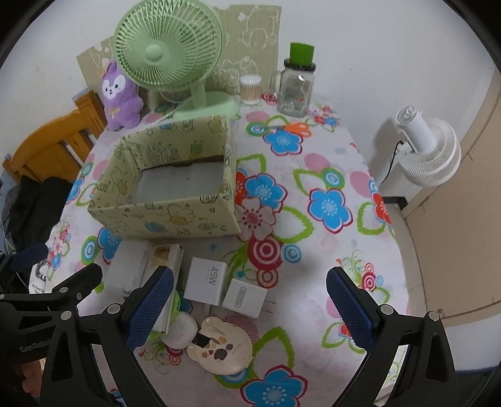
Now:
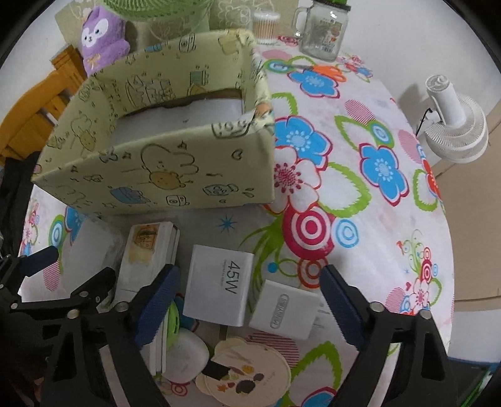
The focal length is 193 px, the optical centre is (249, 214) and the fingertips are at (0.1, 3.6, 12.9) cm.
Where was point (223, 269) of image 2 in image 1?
[208, 270]
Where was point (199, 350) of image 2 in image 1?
[191, 324]
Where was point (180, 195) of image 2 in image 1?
[185, 229]
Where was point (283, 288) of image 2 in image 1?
[243, 283]
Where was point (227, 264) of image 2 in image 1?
[211, 268]
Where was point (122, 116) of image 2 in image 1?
[143, 170]
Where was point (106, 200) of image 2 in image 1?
[140, 228]
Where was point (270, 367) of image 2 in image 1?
[237, 340]
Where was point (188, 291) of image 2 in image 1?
[187, 284]
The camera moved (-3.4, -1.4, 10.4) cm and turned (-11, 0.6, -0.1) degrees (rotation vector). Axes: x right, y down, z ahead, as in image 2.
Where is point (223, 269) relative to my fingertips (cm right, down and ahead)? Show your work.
Same point in image 1: (208, 270)
Lens distortion: small
Corrected for the turn = (208, 270) rotated by (11, -0.6, 0.1) degrees = (207, 232)
Shift in y = 232 - 269 = -37 px
Pixels from centre = 232 - 214 = 18 px
Depth = (focal length * move down - pixels from centre * move ahead) / shift = (193 * (-1.4) - 18 * 10.4) / (-37) = (-270.2 - 187.2) / (-37) = -457.4 / (-37) = 12.4 cm
Right of the camera = (x - centre x) * depth / focal length = (223 - 249) * 12.4 / 193 = -1.7 cm
Down from the camera = (y - centre y) * depth / focal length = (269 - 214) * 12.4 / 193 = 3.5 cm
From the fingertips = (right, down, depth) - fingertips = (-1.7, 3.5, 12.4) - (0.1, 3.6, 12.9) = (-1.8, -0.1, -0.5) cm
Would closing now pinch that exact spot? yes
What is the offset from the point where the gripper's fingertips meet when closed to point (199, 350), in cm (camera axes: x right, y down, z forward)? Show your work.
Same point in image 1: (191, 324)
Lens distortion: too large to triangulate
Depth: about 12.3 cm
Right of the camera: about -4.0 cm
Down from the camera: about 10.9 cm
From the fingertips = (right, down, depth) - fingertips = (-4.0, 10.9, 12.3) - (0.1, 3.6, 12.9) = (-4.1, 7.3, -0.6) cm
Would closing now pinch that exact spot? no
